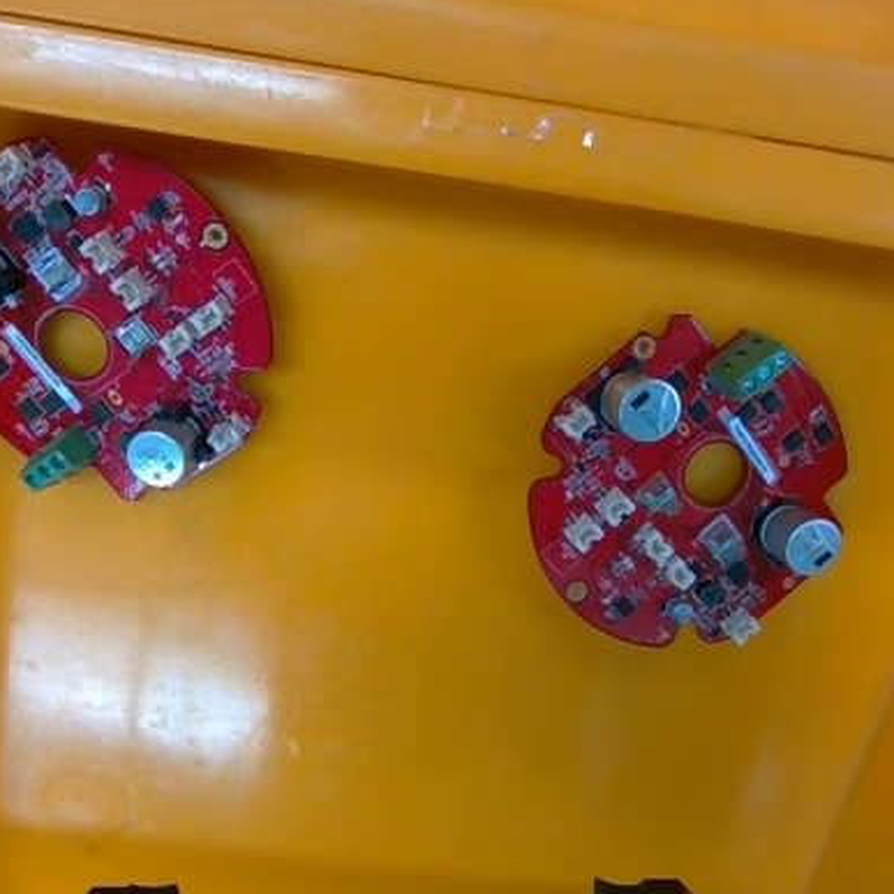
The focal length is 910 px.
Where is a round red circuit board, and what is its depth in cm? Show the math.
Pixel: (624, 539)
Edges: (570, 604), (805, 369)
Size in pixels = √((805 − 570)² + (604 − 369)²) = 332 px
True size ≈ 9.0 cm
Depth = focal length × true size / size in pixels = 910 × 9.0 / 332 = 24.7 cm
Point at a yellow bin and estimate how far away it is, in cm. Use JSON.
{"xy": [456, 102], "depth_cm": 16.2}
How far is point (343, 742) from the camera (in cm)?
29.3
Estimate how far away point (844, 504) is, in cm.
26.3
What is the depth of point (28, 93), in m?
0.162
